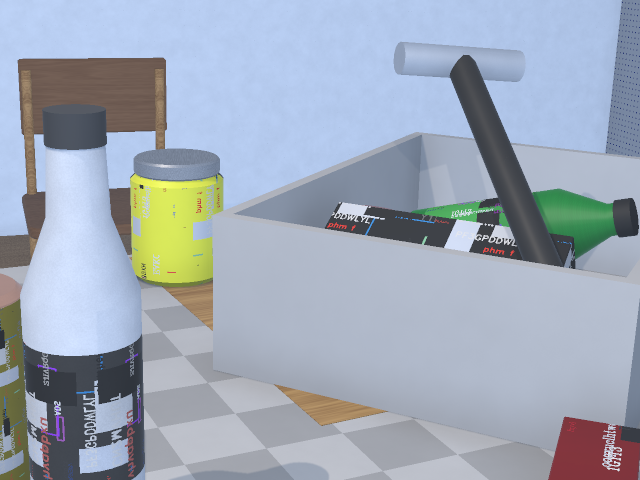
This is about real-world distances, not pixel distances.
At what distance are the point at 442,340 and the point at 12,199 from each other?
3753 millimetres

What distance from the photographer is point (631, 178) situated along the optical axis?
0.988 meters

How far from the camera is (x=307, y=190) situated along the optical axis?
2.790 feet

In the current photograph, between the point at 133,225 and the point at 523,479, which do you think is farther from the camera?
the point at 133,225

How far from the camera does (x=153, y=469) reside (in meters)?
0.630

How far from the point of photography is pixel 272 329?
742 millimetres

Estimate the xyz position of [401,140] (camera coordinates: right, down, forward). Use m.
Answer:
(0.082, -0.100, 1.038)

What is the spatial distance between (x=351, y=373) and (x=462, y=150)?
0.403 m

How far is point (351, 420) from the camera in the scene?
2.301 feet

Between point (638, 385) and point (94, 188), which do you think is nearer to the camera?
point (94, 188)

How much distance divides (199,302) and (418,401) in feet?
0.919

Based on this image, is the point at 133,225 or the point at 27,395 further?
the point at 133,225

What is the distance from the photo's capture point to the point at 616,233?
81.1 cm

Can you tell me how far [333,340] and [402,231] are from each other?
0.130 meters

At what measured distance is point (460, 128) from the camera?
15.511 ft

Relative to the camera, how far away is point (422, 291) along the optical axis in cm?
68.1

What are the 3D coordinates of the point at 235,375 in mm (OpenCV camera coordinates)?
(-63, 101, 768)
